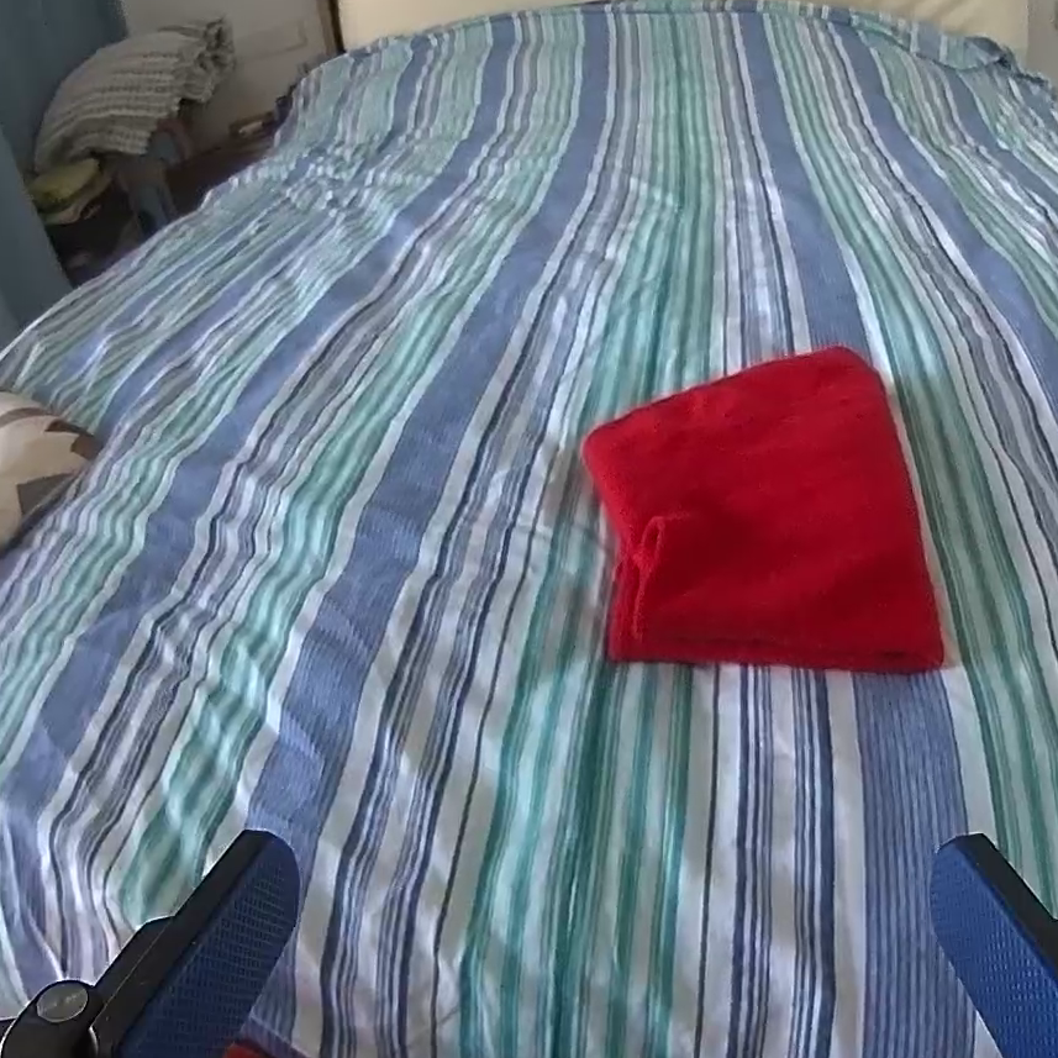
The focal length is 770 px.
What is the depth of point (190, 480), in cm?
55.4
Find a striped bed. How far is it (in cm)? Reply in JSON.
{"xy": [498, 296], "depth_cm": 71.0}
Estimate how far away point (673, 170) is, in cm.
97.7
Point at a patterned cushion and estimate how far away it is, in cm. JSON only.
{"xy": [15, 498], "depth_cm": 55.0}
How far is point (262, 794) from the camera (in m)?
0.37
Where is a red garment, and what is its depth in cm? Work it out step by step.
Position in the image: (769, 519)
Endpoints: (612, 541), (920, 505)
Apparent span = √((920 − 612)² + (541 − 505)²) = 310 px
Physical span ≈ 19.3 cm
Depth = focal length × physical span ÷ apparent span = 770 × 19.3 ÷ 310 = 47.9 cm
